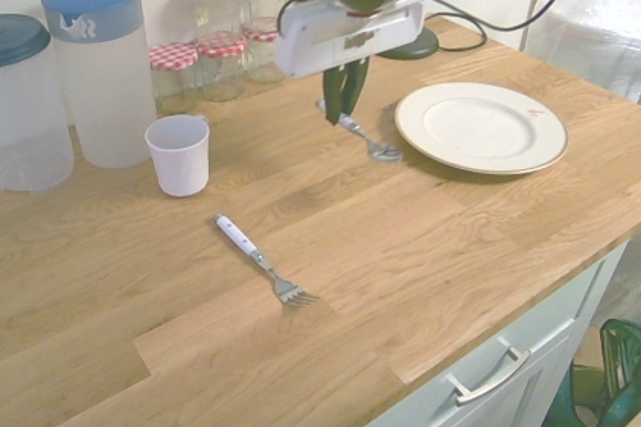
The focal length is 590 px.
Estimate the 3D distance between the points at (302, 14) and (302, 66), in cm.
6.0
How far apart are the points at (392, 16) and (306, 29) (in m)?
0.126
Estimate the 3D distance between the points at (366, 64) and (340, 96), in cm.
5.1
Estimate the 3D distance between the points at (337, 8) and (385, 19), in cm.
8.1
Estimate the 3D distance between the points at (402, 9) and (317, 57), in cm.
12.6
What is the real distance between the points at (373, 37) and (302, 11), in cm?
11.0
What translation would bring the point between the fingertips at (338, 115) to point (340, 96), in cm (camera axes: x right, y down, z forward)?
-0.2, -2.0, -3.9
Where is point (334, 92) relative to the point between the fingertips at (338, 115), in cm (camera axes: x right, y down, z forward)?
-1.1, -2.5, -4.4
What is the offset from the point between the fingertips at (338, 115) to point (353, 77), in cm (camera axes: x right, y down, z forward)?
1.4, -4.3, -4.8
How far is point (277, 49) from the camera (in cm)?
67.2
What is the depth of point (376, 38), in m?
0.712
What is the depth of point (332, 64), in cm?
70.0
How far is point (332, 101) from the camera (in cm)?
76.1
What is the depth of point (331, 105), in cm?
77.1
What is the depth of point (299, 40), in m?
0.648
